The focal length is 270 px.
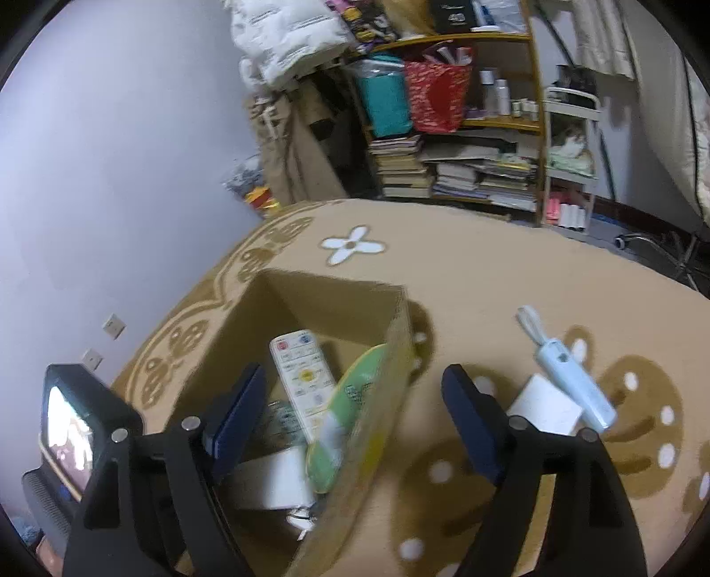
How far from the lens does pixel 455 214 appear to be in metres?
0.411

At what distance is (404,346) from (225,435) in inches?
6.46

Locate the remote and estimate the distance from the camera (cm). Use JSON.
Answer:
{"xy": [304, 377], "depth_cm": 23.1}

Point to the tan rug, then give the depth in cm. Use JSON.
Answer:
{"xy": [466, 284], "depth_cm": 31.1}

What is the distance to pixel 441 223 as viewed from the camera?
0.404 metres

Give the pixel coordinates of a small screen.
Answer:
(75,435)

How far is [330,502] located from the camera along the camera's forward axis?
114 mm

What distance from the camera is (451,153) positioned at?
890mm

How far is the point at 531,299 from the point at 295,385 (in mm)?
271

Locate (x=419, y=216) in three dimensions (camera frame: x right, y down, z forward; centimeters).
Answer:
(10.8, -12.9, 43.1)

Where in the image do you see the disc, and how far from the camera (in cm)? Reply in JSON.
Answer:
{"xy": [350, 408], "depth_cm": 21.6}

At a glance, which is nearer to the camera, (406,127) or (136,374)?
(136,374)

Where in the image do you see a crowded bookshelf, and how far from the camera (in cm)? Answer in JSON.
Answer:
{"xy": [466, 146], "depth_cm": 86.9}

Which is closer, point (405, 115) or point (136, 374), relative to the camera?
point (136, 374)

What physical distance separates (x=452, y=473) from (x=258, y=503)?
167 mm

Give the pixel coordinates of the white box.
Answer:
(275, 479)

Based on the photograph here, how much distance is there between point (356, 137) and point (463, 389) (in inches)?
48.34

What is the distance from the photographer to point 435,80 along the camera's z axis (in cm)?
61.0

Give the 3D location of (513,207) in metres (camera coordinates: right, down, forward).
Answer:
(0.610, -0.334, 0.880)

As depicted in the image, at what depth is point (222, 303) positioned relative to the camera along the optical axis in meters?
0.439

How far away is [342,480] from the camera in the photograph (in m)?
0.123

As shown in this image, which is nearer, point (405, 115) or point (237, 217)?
point (405, 115)

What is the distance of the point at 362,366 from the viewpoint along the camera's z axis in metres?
0.234
